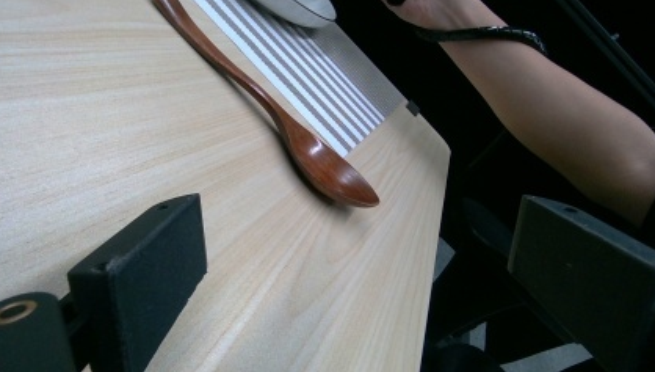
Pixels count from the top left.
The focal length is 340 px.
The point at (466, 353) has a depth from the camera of 30cm.
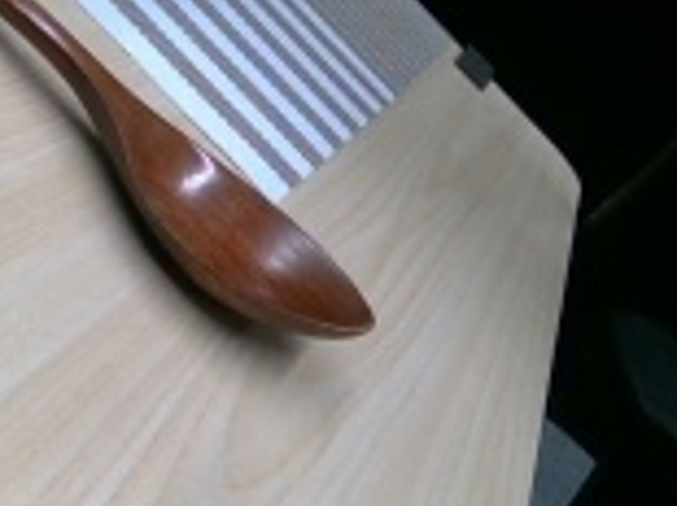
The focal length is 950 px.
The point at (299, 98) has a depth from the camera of 31cm.
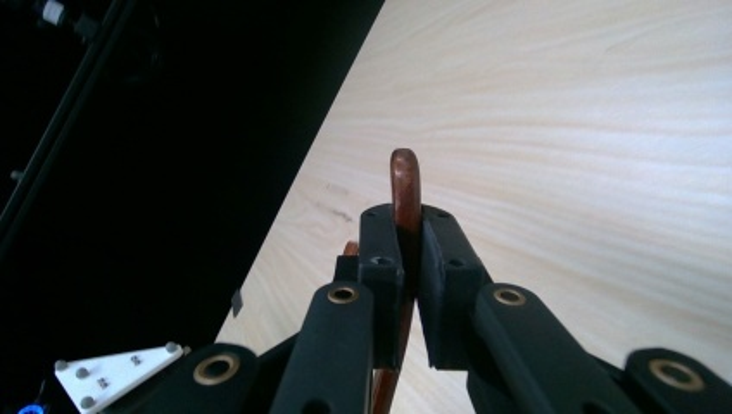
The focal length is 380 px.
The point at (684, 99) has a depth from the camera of 17cm.
